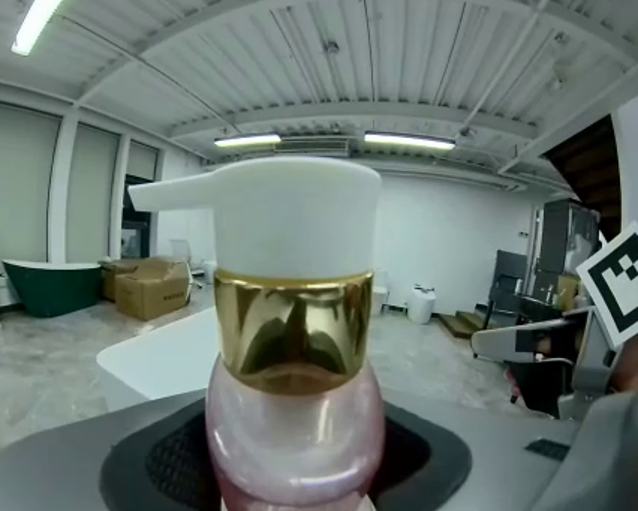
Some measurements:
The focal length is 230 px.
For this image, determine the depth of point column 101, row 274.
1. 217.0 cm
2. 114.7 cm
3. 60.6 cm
1

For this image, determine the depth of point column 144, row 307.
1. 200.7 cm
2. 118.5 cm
1

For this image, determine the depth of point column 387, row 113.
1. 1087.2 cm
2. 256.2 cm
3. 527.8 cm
2

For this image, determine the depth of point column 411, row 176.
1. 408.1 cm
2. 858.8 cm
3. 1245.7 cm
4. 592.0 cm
1

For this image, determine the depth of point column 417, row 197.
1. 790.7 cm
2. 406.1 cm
2

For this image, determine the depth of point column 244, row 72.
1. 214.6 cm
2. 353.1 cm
1

